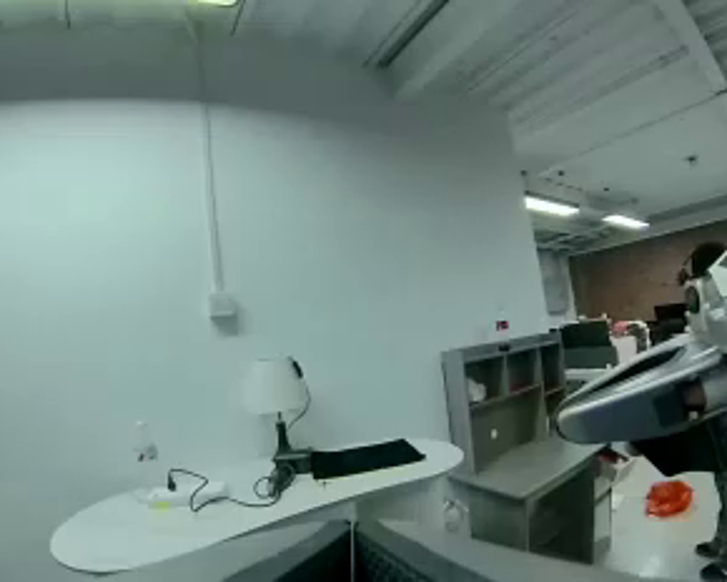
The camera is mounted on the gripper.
Prompt: what is distance of the spot at pixel (535,272) to the camera
Report lengths in feet. Just the number.
Response: 8

Prompt: I'm wondering how far the spot at pixel (635,535) is from the spot at pixel (557,81). Report lengths in feet. Just the number.
Response: 10

Prompt: How far does the camera sit from the spot at pixel (557,81) in feet? Just the number.
Response: 7

Prompt: Quick one: depth of the spot at pixel (627,131) in feet? Just the number.
Response: 10

Prompt: Depth estimate for the spot at pixel (635,535), please. Report lengths in feet. Just the number.
Response: 6

Prompt: which one closer to camera, the spot at pixel (279,455) or the spot at pixel (287,237)?
Response: spot at pixel (279,455)

